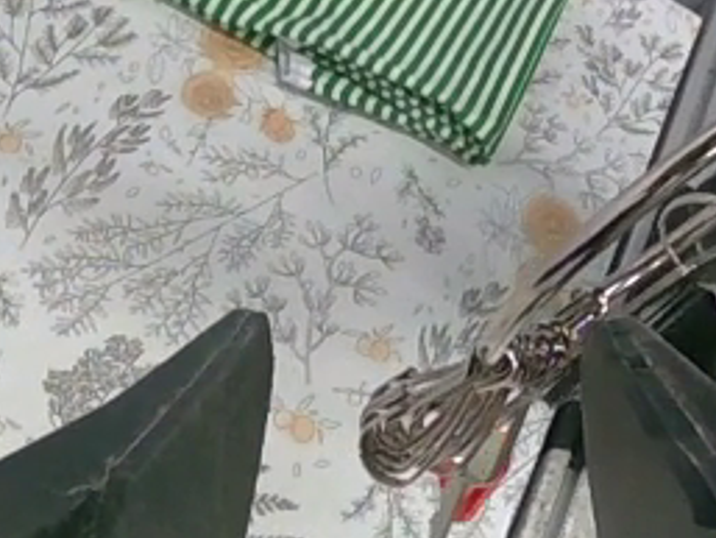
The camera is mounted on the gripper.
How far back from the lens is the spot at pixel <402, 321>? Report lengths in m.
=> 0.545m
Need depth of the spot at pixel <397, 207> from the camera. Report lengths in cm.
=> 57.5cm
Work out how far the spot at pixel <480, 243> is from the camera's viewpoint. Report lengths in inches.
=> 22.9in
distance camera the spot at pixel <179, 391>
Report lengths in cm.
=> 11.1cm
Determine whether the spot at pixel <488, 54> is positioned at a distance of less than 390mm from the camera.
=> no
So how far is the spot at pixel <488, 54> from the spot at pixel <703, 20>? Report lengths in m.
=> 0.226m
